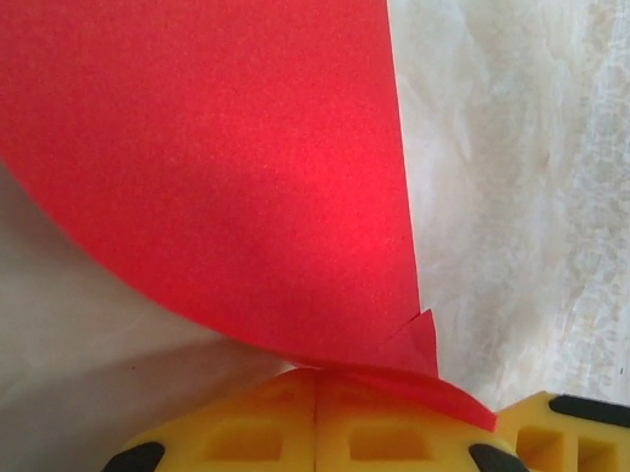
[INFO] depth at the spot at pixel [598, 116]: 284 millimeters.
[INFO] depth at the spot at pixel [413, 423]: 72 millimeters.
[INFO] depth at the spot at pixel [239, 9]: 78 millimeters.
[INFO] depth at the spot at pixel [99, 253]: 69 millimeters.
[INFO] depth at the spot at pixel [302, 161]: 93 millimeters.
